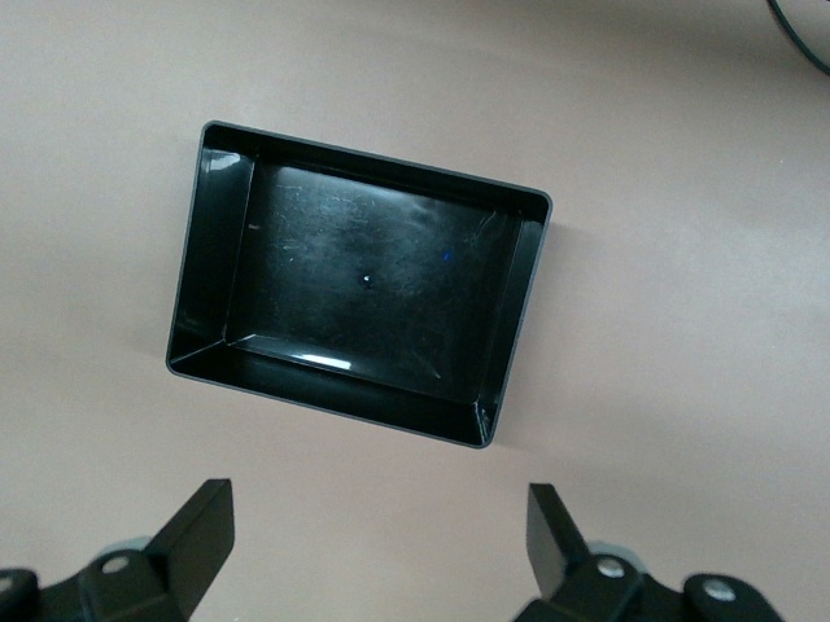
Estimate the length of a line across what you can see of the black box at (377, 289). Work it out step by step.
Real size ≈ 31.9 cm
Opposite edges: (186, 245), (520, 322)
Size in the image = √((520 − 186)² + (322 − 245)²) = 343 px
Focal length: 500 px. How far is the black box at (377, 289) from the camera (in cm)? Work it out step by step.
Depth = focal length × real size ÷ size in the image = 500 × 31.9 ÷ 343 = 46.5 cm
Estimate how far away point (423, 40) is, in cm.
52.1
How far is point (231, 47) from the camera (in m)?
0.537
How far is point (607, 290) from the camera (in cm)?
53.6
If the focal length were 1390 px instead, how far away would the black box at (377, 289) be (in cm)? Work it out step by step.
Depth = focal length × real size ÷ size in the image = 1390 × 31.9 ÷ 343 = 129.3 cm
